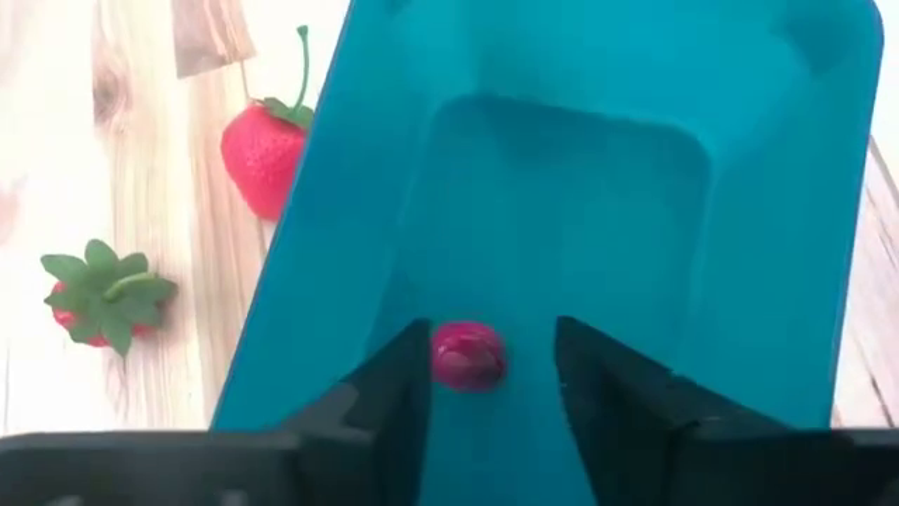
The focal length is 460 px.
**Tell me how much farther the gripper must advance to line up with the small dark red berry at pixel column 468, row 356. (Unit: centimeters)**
3 centimeters

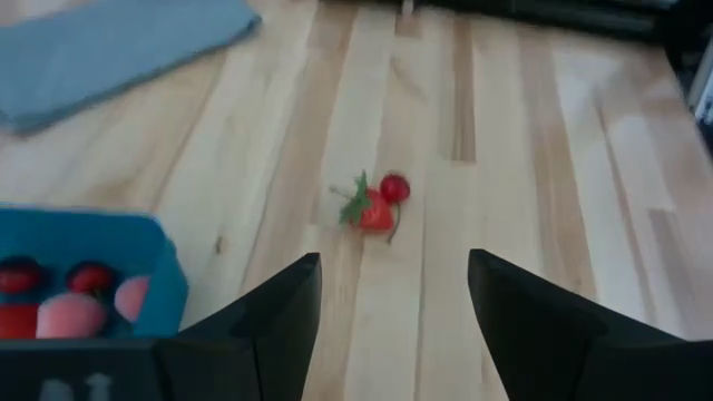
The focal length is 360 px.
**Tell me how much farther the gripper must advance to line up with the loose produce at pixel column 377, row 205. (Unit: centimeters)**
14 centimeters

